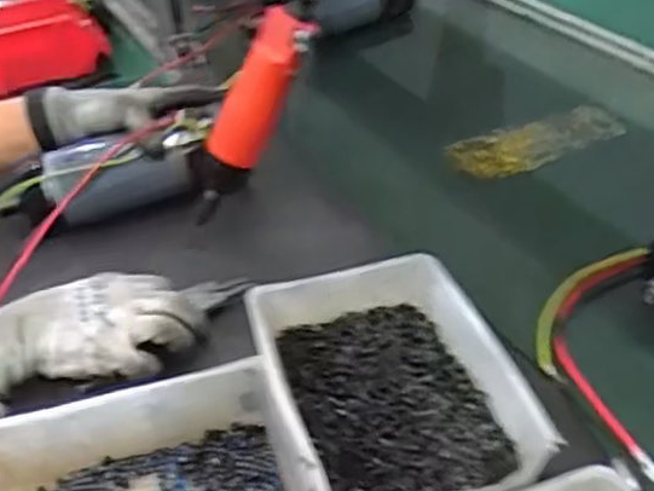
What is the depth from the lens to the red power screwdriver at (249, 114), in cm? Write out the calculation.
Edges: (292, 11), (201, 224)
Physical size across the line of sight ~ 18.6 cm
Size in the image = sqrt((292 - 201)**2 + (224 - 11)**2) = 232 px
Focal length ~ 800 px
Depth = focal length * physical size / size in the image = 800 * 18.6 / 232 = 64.1 cm
